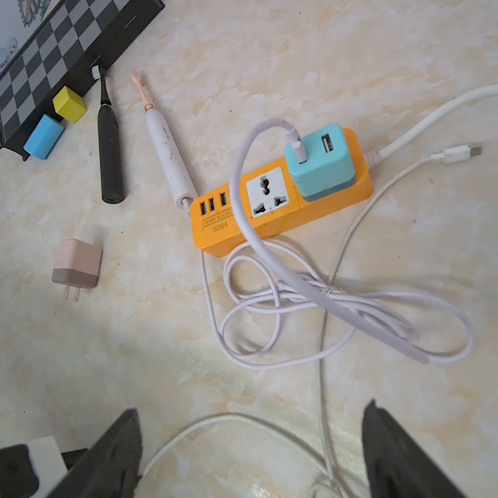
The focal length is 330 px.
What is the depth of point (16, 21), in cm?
63.8
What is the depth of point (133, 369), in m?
0.329
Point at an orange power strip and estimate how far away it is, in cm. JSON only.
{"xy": [217, 235], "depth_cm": 28.7}
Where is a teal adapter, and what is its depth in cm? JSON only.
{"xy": [324, 174], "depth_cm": 21.8}
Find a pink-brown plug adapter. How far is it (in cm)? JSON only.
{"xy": [77, 261], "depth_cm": 35.9}
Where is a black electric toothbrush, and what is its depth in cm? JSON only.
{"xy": [110, 150], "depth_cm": 40.0}
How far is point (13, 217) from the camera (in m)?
0.493
